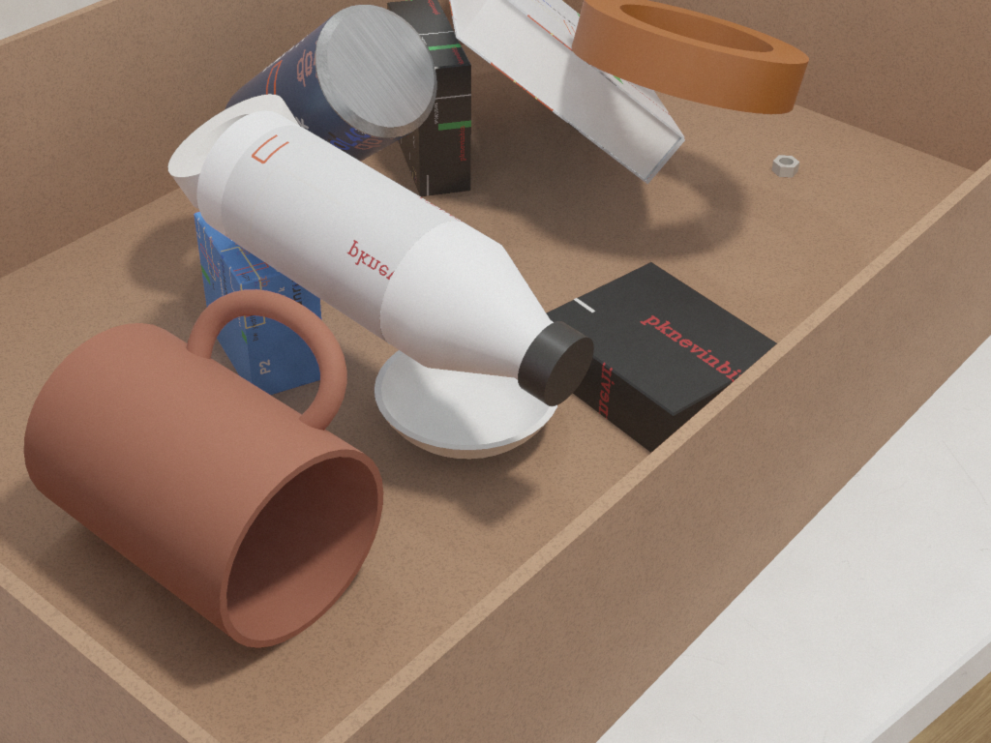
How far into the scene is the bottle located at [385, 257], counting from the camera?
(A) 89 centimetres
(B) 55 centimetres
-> (B)
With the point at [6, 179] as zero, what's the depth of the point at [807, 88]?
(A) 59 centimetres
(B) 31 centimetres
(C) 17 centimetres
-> (C)
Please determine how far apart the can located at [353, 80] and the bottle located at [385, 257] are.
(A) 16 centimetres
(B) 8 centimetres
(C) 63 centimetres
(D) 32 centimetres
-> (A)
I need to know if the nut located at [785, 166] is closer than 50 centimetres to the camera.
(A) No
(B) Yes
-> (A)
